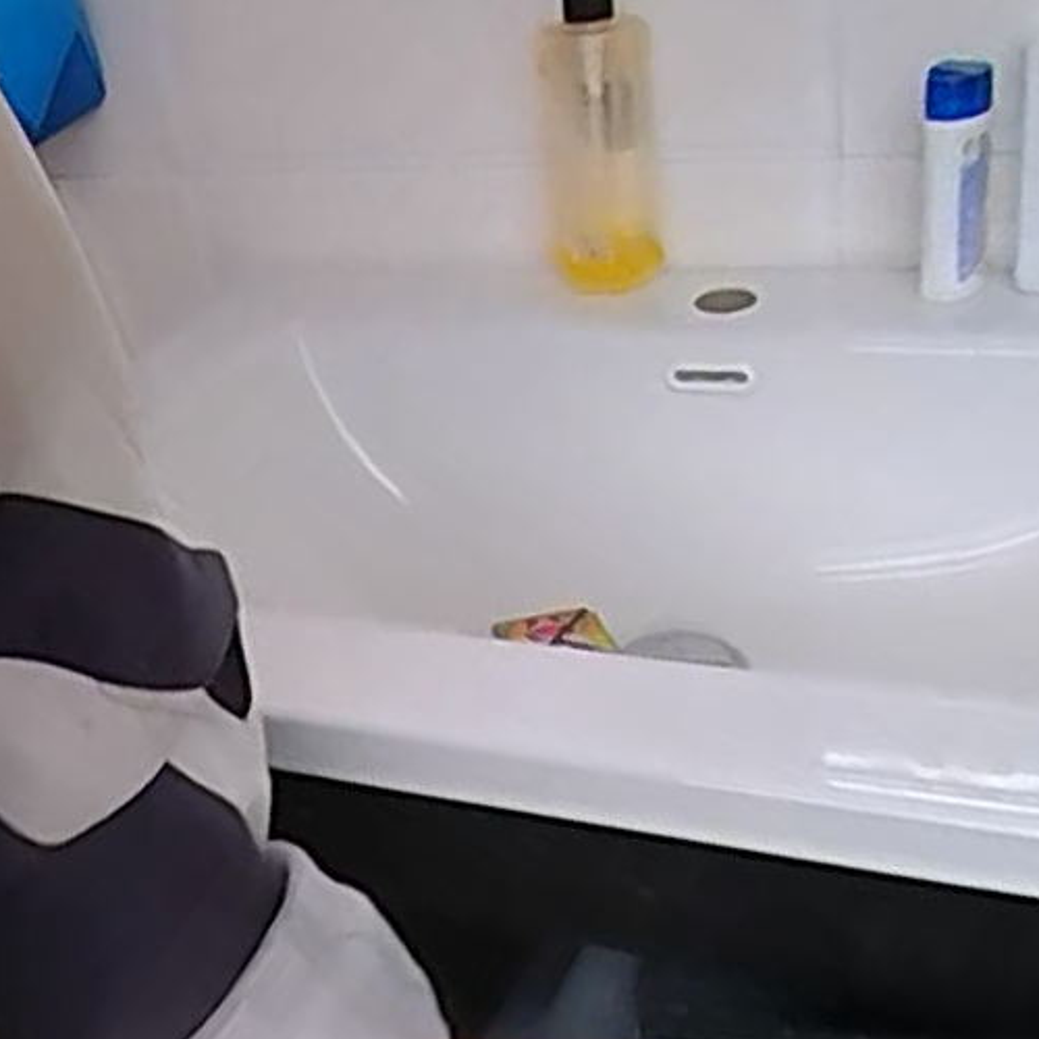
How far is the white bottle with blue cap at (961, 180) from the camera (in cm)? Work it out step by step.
Edges: (958, 58), (954, 302)
Physical span ≈ 13.2 cm
Span in the image = sqrt((958 - 954)^2 + (302 - 58)^2) = 244 px
Focal length ≈ 1380 px
Depth = focal length * physical span / span in the image = 1380 * 13.2 / 244 = 74.7 cm
